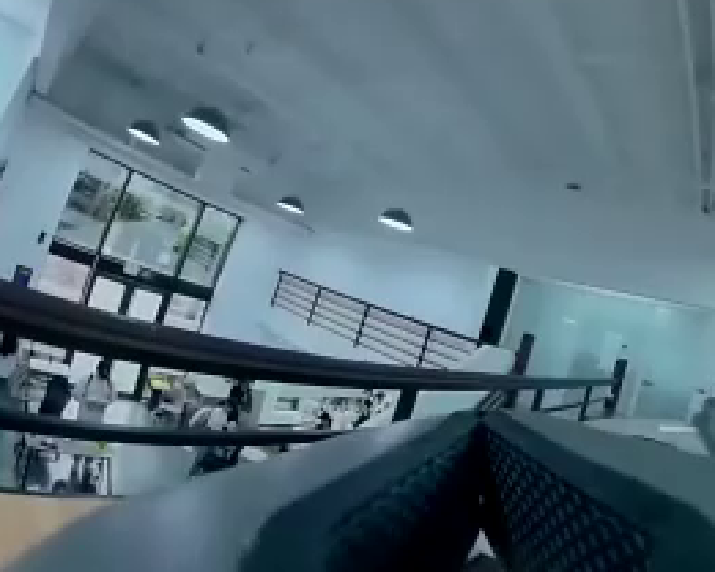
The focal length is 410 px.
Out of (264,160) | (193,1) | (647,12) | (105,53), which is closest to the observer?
(647,12)

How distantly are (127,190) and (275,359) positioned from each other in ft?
23.133

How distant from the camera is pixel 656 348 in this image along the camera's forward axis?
4.767 meters

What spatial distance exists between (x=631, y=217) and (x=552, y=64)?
9.256 ft

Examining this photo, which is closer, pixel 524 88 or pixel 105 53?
pixel 524 88

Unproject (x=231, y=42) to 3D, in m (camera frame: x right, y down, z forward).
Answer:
(-1.659, -2.839, 4.571)

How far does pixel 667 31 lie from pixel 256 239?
6.785 m

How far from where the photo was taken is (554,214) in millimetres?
5247

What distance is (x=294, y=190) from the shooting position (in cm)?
715.4

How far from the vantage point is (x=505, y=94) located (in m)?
3.689

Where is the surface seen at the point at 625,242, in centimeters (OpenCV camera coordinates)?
(348.4, -49.4, 464.6)

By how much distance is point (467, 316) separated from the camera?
19.700 feet

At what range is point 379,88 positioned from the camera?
4538mm

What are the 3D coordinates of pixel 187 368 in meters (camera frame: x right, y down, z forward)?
(-0.379, 0.185, 0.948)

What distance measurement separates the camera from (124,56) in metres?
5.666

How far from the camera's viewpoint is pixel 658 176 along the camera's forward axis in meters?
3.932

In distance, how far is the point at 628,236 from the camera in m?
4.629

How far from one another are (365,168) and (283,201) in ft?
4.899

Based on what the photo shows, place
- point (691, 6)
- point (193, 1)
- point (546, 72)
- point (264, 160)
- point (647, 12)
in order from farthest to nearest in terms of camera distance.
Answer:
1. point (264, 160)
2. point (193, 1)
3. point (546, 72)
4. point (647, 12)
5. point (691, 6)

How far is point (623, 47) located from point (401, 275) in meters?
4.574

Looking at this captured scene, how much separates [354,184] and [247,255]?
7.488 feet

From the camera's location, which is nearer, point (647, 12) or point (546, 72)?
point (647, 12)

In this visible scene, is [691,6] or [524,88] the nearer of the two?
[691,6]
